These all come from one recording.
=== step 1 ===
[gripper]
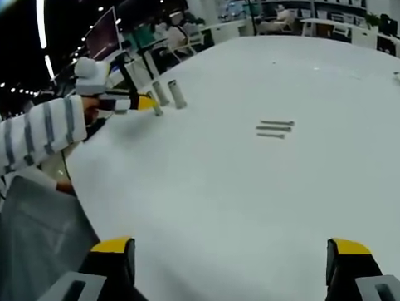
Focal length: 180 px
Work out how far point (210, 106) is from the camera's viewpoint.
34.8 centimeters
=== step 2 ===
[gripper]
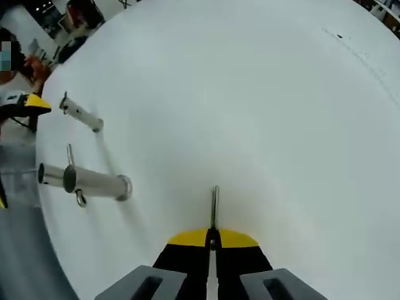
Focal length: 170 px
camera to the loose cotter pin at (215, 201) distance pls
12.5 centimeters
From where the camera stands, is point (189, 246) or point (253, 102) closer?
point (189, 246)
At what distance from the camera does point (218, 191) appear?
12.7 centimeters
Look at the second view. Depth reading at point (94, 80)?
21.3 centimeters
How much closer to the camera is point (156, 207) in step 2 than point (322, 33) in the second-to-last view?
281.4 centimeters
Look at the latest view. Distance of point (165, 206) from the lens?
13.1 centimeters
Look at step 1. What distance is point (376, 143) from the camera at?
15.4 centimeters
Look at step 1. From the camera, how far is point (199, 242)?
16.1 centimeters
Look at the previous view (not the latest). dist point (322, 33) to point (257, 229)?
517.5 centimeters
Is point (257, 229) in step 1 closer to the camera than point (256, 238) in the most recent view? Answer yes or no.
no
